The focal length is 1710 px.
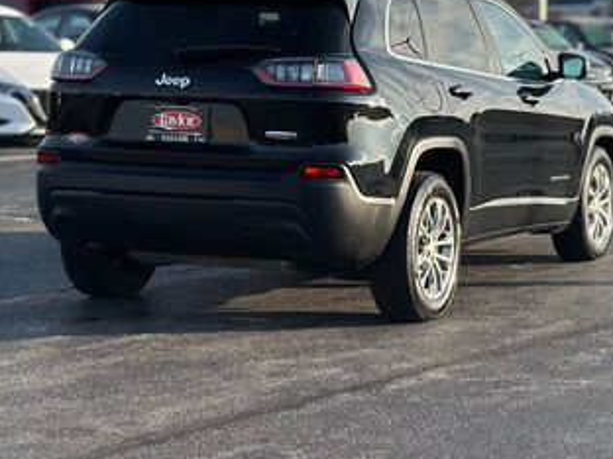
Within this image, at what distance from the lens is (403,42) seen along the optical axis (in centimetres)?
798

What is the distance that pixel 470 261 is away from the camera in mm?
10005

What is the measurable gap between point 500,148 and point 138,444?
3541 millimetres

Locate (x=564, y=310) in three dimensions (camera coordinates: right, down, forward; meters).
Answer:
(1.25, 0.40, 8.31)

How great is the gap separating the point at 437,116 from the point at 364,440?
2602 mm

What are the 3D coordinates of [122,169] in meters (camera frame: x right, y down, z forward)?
(-0.82, -0.27, 7.62)

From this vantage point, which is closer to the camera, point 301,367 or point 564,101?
point 301,367

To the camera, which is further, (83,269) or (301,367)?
(83,269)

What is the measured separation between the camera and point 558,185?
373 inches

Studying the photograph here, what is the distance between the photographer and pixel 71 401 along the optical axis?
6.28 meters

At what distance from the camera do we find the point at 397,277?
7742 mm

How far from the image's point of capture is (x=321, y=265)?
7.49 meters

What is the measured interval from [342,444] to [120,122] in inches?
99.2

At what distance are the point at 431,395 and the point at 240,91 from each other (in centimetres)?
176

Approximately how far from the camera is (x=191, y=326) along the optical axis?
782 centimetres

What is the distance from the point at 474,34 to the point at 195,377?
9.48 feet

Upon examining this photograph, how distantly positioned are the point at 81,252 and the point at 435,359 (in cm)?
209

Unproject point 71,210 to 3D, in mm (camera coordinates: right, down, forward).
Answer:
(-1058, -85, 7743)

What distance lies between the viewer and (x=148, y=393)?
6.41 m

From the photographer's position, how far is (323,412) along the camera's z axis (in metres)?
6.11
